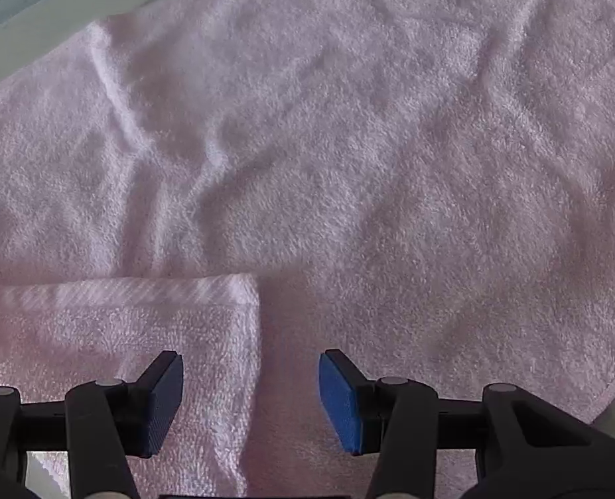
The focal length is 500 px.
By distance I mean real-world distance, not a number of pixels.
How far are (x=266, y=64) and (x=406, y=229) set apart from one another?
0.402 ft

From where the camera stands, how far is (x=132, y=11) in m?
0.29

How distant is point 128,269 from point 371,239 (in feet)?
0.35

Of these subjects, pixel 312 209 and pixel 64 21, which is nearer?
pixel 312 209

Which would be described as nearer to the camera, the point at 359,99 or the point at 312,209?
the point at 312,209

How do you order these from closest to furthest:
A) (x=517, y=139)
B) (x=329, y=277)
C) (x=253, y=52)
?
(x=329, y=277) → (x=517, y=139) → (x=253, y=52)

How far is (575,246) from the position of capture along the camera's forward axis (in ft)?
0.65

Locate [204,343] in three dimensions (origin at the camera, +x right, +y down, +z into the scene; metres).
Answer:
(-0.040, 0.037, 0.191)

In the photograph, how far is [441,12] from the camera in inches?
10.65

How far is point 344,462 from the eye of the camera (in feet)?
0.55

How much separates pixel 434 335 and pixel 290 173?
9.6 centimetres

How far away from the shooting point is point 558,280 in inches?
7.55

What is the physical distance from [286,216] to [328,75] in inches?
3.44

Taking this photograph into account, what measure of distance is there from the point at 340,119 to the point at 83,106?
14.5cm

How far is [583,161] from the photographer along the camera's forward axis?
0.709 feet

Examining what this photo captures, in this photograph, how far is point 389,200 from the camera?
0.21m

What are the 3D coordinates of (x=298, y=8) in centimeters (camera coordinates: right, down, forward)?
(-0.3, -14.6, 27.7)

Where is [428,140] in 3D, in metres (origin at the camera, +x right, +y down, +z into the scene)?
(0.059, -0.052, 0.228)

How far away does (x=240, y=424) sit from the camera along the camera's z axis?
17.6 centimetres

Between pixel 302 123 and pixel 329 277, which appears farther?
pixel 302 123

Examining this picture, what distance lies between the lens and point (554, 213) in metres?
0.20

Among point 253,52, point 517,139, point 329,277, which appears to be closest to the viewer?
point 329,277

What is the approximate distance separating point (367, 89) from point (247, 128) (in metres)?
0.07
